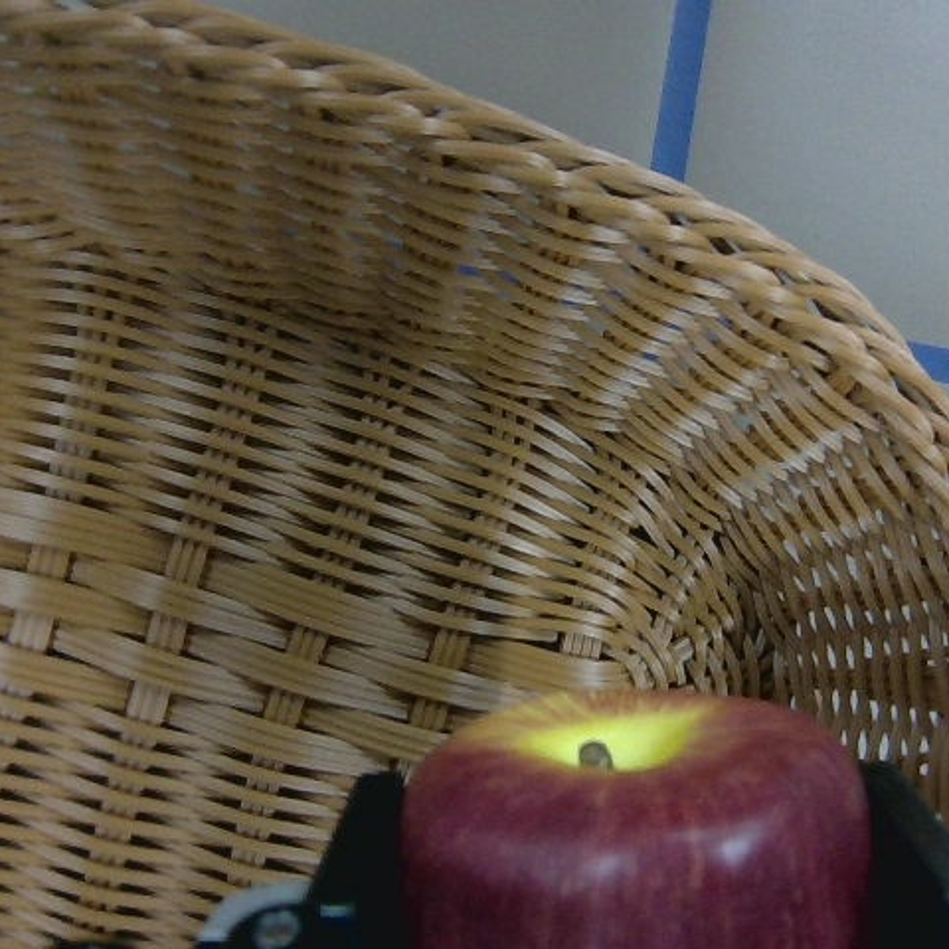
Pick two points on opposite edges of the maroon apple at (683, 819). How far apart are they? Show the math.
Real size: about 7.0 cm
Edges: (404, 819), (868, 819)
Size in pixels = 868 - 404 = 464 px
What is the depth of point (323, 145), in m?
0.188
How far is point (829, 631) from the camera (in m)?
0.231
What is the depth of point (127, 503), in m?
0.218
